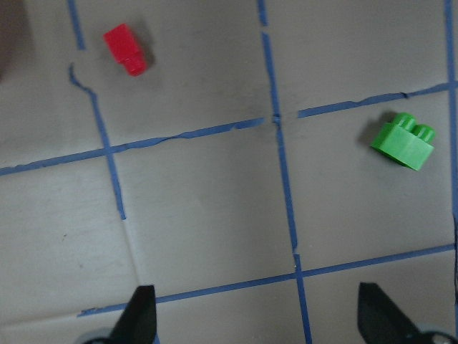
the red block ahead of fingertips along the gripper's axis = 10.5 inches
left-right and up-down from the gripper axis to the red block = 5.5 inches left, 7.0 inches up
